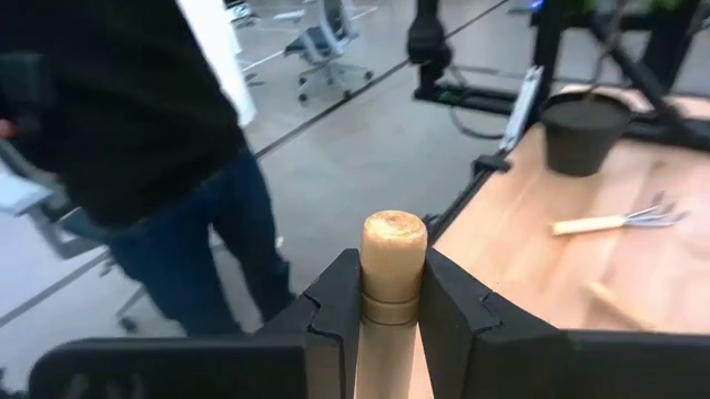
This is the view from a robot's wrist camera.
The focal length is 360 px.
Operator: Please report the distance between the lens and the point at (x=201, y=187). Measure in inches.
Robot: 26.5 inches
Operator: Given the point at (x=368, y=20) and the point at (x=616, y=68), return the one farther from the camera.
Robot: the point at (x=368, y=20)
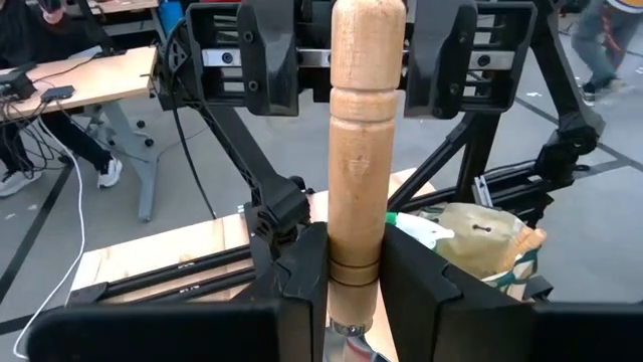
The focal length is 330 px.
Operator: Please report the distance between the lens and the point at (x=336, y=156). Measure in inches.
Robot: 3.3 inches
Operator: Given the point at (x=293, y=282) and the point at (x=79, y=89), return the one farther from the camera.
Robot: the point at (x=79, y=89)
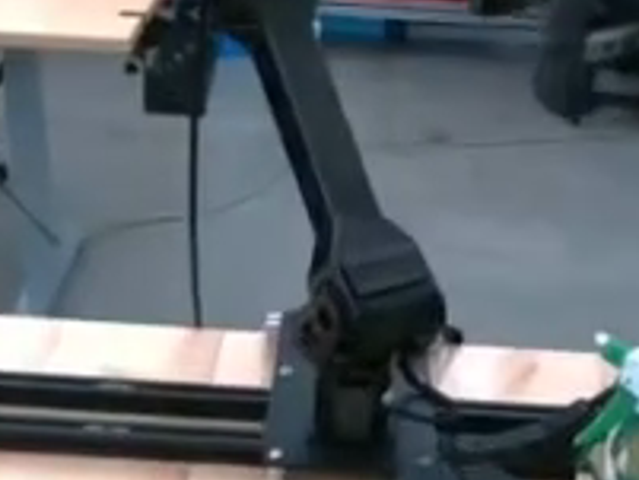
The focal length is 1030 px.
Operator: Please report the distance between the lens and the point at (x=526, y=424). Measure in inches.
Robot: 30.6 inches
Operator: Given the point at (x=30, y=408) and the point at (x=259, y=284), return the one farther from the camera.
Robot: the point at (x=259, y=284)
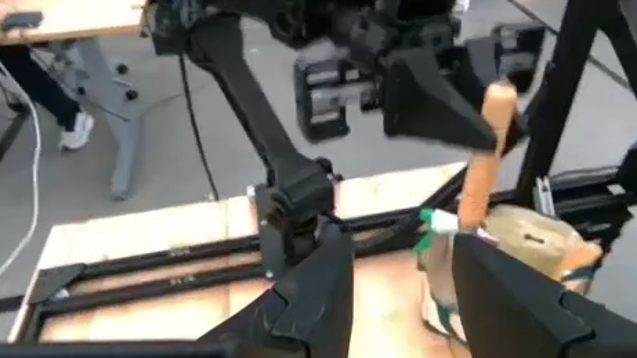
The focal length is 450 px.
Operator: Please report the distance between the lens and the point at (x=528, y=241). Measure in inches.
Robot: 22.2 inches
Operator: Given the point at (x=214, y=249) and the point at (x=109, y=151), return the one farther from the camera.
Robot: the point at (x=109, y=151)
